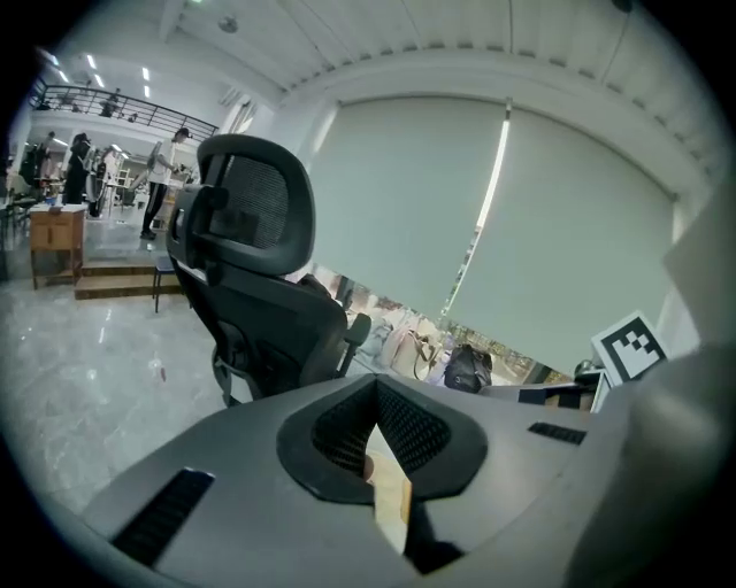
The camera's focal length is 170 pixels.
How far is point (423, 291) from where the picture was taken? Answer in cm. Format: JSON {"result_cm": 113.3}
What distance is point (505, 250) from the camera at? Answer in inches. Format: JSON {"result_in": 35.2}
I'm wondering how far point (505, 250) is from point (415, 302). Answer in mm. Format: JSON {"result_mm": 664}
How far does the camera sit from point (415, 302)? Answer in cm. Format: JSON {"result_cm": 116.2}
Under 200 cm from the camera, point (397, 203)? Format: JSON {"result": true}
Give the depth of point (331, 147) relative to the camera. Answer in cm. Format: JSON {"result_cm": 145.9}
